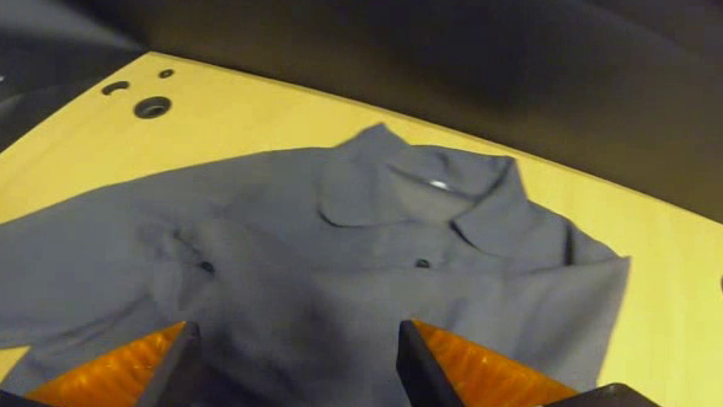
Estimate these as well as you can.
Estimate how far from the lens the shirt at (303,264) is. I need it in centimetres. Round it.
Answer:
32
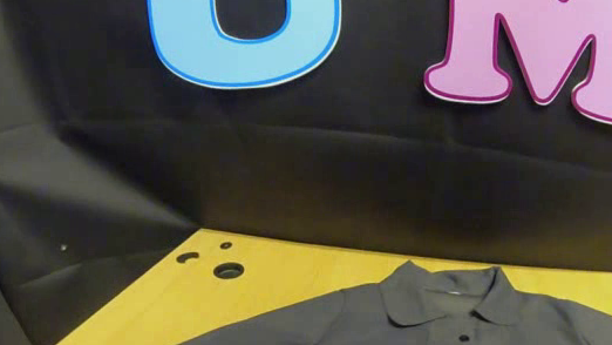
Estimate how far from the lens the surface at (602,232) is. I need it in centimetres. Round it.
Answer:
49
